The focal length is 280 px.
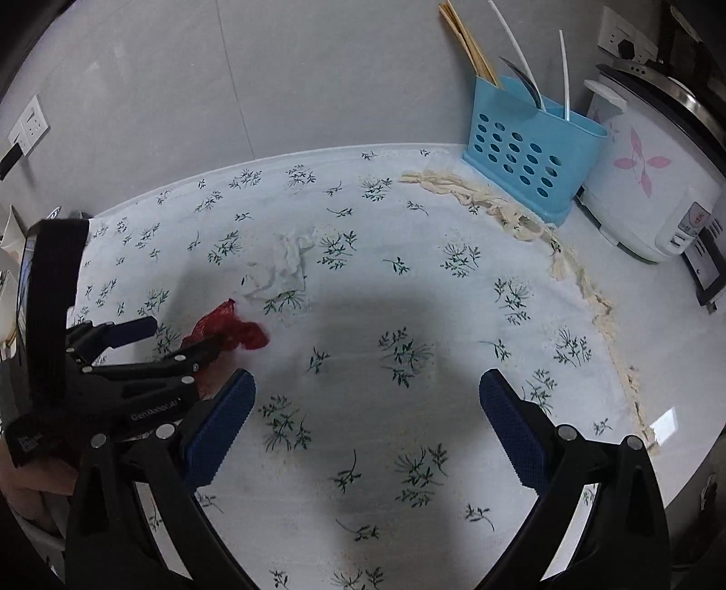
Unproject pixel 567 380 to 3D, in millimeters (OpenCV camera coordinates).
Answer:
(161, 69, 180)

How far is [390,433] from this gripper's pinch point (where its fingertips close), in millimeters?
70

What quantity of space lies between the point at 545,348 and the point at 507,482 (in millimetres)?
112

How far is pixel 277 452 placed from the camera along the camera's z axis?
6.44 inches

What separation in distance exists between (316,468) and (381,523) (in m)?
0.06

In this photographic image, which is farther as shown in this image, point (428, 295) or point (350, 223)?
point (350, 223)

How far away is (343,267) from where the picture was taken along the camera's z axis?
0.801 ft

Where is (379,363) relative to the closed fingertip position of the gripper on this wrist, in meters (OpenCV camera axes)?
(0.005, 0.012, 0.069)

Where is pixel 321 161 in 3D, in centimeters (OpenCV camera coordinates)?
(-6.3, -17.5, 33.3)

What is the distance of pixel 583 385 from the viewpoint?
0.577 ft

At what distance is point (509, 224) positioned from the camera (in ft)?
0.84

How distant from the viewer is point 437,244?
0.837 feet

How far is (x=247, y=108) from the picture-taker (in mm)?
282

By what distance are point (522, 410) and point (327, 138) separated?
383mm

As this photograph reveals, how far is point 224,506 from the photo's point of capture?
0.452 ft

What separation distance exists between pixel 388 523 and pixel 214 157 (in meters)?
0.47

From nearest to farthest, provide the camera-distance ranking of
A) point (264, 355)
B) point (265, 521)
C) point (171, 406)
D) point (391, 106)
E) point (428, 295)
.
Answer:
point (171, 406) → point (265, 521) → point (264, 355) → point (428, 295) → point (391, 106)

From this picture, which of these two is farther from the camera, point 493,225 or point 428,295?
point 493,225

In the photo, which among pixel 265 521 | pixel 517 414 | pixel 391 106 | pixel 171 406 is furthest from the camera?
pixel 391 106

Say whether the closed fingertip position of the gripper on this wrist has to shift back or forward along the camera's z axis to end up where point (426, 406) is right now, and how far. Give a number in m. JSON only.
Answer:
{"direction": "forward", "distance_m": 0.051}

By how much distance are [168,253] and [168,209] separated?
0.328 ft

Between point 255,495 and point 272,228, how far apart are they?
0.24 metres

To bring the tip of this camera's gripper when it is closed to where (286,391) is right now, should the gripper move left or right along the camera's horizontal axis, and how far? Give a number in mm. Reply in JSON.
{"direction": "left", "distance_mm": 61}

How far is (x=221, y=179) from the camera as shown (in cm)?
32.9

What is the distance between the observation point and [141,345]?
0.668 feet

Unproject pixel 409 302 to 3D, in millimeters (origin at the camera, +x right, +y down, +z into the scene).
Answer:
(31, 5, 223)

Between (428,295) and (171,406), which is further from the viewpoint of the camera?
(428,295)
